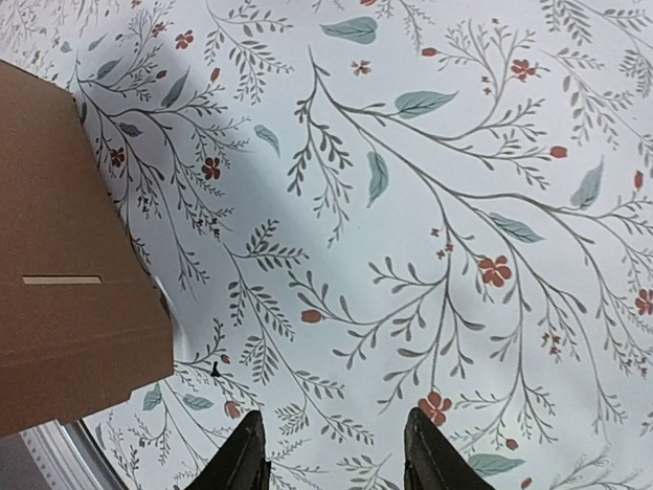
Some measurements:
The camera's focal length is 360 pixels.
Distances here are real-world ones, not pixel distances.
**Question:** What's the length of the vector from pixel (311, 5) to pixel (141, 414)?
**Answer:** 29.7cm.

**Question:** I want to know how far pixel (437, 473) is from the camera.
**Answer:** 6.1cm.

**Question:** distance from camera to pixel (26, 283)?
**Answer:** 12.1cm.

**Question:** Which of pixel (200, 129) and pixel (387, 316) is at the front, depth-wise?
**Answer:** Pixel (387, 316).

